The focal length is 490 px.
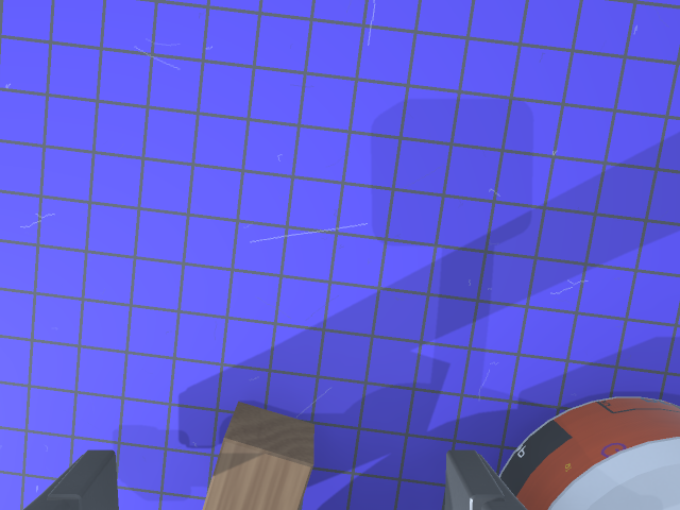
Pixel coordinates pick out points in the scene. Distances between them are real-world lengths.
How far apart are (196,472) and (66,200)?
3.88 inches

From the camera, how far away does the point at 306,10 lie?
14.6 cm

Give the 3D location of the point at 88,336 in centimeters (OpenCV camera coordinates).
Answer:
(-8.2, 2.6, 15.3)

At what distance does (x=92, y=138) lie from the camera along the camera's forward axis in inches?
5.78

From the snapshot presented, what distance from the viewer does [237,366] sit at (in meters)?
0.157

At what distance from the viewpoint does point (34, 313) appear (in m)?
0.152

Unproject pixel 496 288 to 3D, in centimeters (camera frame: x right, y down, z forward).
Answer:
(4.9, 1.1, 15.8)

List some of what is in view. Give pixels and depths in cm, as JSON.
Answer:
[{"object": "cube", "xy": [261, 462], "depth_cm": 13.3}]

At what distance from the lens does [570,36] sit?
150 mm

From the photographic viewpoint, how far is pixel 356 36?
14.7cm

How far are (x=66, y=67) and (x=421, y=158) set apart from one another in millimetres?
113

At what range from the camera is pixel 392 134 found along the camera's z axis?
0.496ft

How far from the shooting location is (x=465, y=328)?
0.159m

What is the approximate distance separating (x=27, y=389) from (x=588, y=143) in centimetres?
19.5
